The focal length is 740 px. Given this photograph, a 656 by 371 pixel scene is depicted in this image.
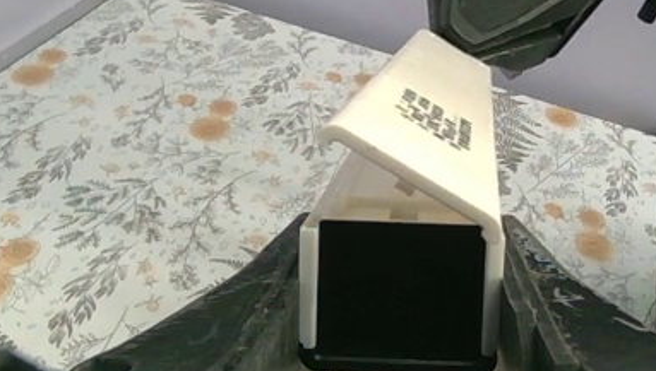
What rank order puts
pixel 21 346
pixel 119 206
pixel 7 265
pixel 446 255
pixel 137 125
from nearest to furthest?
pixel 446 255 → pixel 21 346 → pixel 7 265 → pixel 119 206 → pixel 137 125

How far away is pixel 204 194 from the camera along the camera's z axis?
2.312 ft

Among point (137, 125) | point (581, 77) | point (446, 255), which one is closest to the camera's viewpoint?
point (446, 255)

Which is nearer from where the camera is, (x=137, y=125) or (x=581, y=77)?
(x=137, y=125)

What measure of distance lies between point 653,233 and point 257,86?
45.7 cm

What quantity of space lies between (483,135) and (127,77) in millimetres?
737

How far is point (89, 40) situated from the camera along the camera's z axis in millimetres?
879

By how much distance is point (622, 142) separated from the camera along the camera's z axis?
0.837 meters

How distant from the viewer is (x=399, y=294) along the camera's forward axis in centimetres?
10.7

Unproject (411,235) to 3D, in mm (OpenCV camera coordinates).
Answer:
(12, 7, 105)

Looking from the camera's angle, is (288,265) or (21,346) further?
(21,346)

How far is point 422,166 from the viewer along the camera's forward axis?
11.2cm

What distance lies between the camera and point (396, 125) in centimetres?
12.3

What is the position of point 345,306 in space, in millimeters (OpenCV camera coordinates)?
(3, 17, 109)

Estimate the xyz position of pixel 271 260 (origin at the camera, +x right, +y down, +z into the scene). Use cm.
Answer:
(-0.8, 1.1, 11.6)

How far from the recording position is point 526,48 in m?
0.269

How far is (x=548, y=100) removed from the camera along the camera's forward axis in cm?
90.6

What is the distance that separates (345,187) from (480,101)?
0.203 feet

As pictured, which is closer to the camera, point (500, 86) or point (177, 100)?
point (177, 100)

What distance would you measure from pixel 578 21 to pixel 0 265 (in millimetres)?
506

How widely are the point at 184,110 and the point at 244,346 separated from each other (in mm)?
735

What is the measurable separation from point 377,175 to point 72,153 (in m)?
0.658

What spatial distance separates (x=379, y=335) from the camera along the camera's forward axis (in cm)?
10.9
